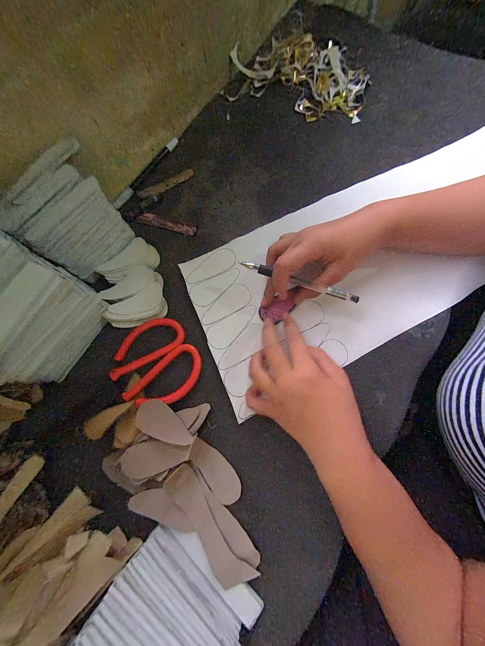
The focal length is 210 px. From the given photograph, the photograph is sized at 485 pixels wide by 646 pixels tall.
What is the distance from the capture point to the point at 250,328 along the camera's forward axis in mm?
259

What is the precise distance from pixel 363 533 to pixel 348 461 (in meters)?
0.061

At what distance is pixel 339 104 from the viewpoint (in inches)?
12.98

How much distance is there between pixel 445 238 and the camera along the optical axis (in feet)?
0.777

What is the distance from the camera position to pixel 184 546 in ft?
0.650

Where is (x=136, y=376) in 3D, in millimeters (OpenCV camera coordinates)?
(-122, 62, 243)

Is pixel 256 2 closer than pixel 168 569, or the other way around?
pixel 168 569

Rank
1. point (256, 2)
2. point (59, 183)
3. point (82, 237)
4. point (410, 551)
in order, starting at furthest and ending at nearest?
point (256, 2) > point (82, 237) > point (59, 183) > point (410, 551)

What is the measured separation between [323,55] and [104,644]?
69.7cm

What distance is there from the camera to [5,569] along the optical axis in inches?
7.54

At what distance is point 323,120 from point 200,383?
43.7 cm

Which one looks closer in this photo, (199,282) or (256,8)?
(199,282)

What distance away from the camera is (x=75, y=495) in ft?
0.707

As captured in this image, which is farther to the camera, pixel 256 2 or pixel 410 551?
pixel 256 2

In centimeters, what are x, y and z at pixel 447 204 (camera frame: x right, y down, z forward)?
(22.2, -12.9, 22.8)

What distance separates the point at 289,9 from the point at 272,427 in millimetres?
706

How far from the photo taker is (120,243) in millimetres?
280

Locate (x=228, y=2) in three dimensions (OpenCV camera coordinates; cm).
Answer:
(-2.1, -48.8, 32.0)

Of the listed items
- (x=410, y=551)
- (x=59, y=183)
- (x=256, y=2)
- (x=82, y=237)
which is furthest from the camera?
(x=256, y=2)

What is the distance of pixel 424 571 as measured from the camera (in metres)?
0.172

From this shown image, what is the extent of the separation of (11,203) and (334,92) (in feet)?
1.493

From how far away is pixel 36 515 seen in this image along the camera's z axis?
205 mm
